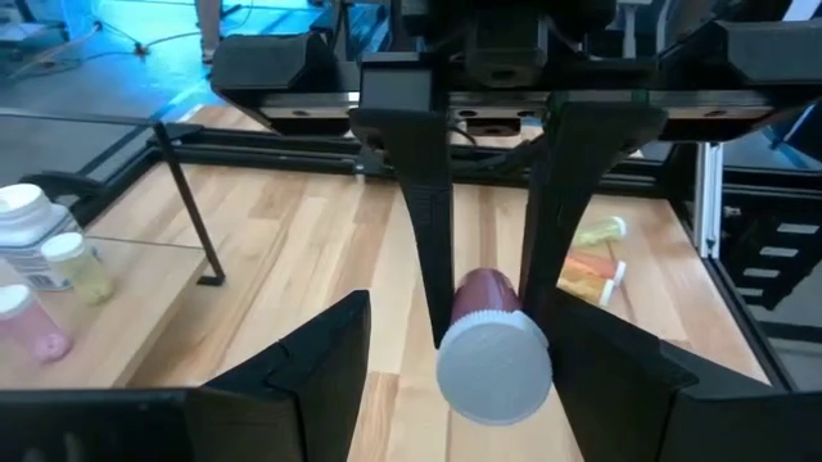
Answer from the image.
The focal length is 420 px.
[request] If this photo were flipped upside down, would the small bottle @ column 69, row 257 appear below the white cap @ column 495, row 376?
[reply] yes
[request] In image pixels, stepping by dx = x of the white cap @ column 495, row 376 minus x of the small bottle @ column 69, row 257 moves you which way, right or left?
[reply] right
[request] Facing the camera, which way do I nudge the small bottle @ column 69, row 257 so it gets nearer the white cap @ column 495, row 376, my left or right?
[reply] left
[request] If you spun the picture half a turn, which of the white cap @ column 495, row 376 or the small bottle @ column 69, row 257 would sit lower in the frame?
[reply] the small bottle
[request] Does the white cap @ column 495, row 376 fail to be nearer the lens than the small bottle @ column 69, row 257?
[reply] no
